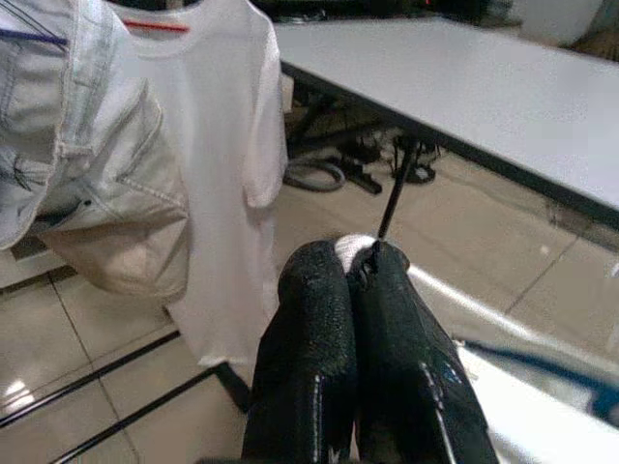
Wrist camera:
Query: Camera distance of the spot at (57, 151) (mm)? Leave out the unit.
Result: 372
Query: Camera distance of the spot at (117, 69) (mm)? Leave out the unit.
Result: 371
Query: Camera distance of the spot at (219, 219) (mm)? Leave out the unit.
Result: 645
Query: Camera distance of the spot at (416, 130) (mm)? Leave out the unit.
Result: 415
